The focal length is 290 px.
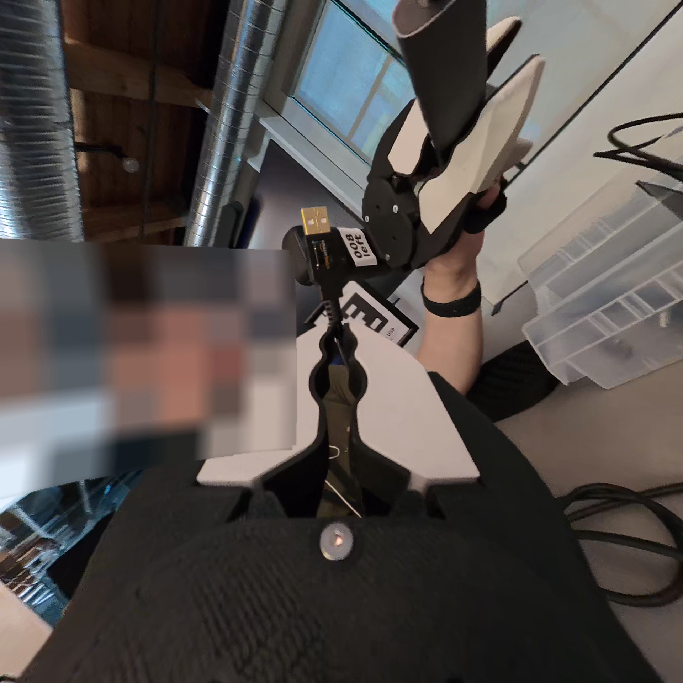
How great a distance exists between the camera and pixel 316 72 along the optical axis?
2.516 meters

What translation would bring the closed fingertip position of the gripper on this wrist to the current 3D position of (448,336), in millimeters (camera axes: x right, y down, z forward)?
(135, 1, 214)

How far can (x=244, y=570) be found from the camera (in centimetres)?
4.7

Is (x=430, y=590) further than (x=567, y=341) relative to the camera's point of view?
No

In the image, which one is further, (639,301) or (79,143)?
(79,143)

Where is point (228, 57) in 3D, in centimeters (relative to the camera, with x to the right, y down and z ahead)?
(-79.3, -199.5, 201.2)

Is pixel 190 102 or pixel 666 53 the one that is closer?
pixel 666 53

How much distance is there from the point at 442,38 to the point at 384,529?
146mm

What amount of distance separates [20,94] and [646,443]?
229.5 centimetres

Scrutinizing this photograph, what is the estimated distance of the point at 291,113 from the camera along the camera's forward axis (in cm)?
268.6

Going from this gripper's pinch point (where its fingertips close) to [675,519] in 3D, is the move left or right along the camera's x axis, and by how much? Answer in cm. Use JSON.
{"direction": "right", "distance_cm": 18.3}

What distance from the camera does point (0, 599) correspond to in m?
3.302

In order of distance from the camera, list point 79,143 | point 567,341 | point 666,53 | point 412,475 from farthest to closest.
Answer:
point 79,143 > point 666,53 > point 567,341 > point 412,475

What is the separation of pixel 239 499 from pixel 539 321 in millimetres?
275

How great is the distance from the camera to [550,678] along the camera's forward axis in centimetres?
3.7

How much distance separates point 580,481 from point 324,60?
3.367 meters

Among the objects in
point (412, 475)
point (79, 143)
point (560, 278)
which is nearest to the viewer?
point (412, 475)

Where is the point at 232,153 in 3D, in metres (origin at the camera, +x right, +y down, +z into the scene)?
(-0.929, -1.610, 2.450)

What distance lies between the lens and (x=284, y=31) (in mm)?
2375

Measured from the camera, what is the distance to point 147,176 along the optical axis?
229.0cm

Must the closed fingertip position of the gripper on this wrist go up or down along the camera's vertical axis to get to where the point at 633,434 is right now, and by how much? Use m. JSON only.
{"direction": "down", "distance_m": 0.079}

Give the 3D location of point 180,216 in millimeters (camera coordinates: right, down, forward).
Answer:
(-1778, -1382, 3159)

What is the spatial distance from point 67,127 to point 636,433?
2392 mm

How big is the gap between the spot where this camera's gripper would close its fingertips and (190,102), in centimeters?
319.0

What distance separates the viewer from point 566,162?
2058mm

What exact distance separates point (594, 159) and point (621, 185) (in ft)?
8.028

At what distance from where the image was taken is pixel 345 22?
2.271 m
